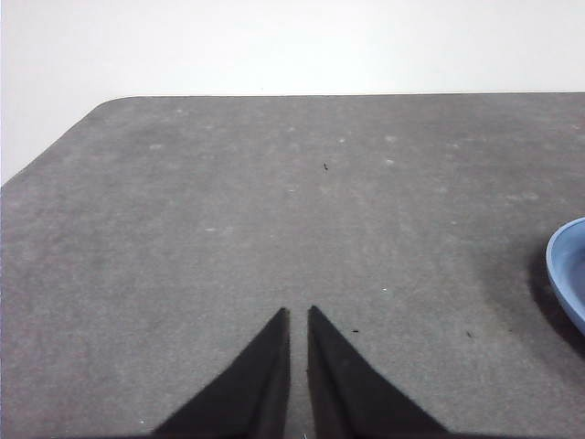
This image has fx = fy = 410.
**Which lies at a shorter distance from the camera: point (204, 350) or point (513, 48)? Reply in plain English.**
Weighing point (204, 350) against point (513, 48) for camera distance, the nearer is point (204, 350).

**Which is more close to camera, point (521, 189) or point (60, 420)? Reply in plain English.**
The nearer to the camera, of point (521, 189) and point (60, 420), is point (60, 420).

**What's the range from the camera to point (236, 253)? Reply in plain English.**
As far as I can tell, point (236, 253) is 34.1 centimeters from the camera.

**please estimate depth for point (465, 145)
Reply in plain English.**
From the lens, point (465, 145) is about 52.7 centimeters away.

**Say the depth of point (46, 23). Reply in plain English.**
Relative to the camera, point (46, 23) sits at a depth of 63.3 centimeters.

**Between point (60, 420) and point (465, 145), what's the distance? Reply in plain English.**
A straight line from point (60, 420) to point (465, 145) would be 49.7 centimeters long.

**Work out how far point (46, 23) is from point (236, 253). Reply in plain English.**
The estimated distance from point (236, 253) to point (46, 23) is 55.2 centimeters.

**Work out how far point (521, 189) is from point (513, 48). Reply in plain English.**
The distance of point (521, 189) from point (513, 48) is about 37.2 centimeters.

